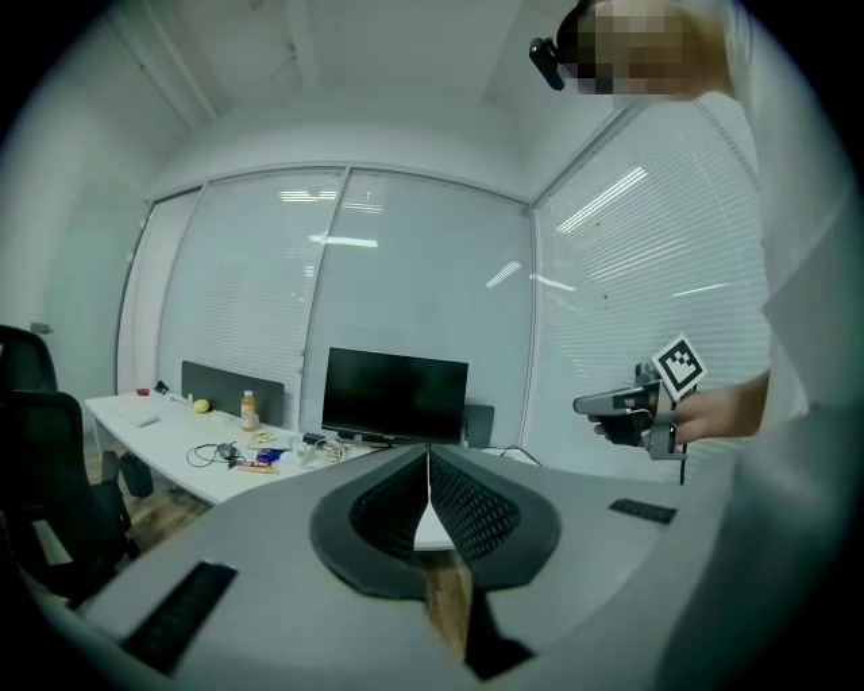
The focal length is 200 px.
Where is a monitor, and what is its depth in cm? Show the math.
Pixel: (382, 394)
Endpoints: (326, 388), (463, 404)
Size in pixels = sqrt((463 - 326)^2 + (404 - 388)^2) = 138 px
Actual size: about 60.1 cm
Distance from the camera = focal length * actual size / size in pixels = 200 * 60.1 / 138 = 87.1 cm
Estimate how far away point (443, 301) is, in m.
1.084
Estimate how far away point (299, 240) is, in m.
0.974
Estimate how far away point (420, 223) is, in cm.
109.5
